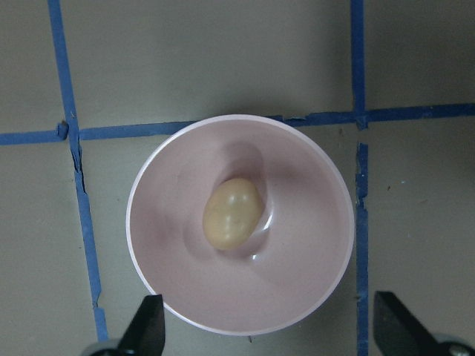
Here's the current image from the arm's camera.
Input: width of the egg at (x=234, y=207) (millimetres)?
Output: The egg at (x=234, y=207) is roughly 42 millimetres across.
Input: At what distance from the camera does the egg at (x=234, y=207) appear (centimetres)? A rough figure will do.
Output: The camera is separated from the egg at (x=234, y=207) by 26 centimetres.
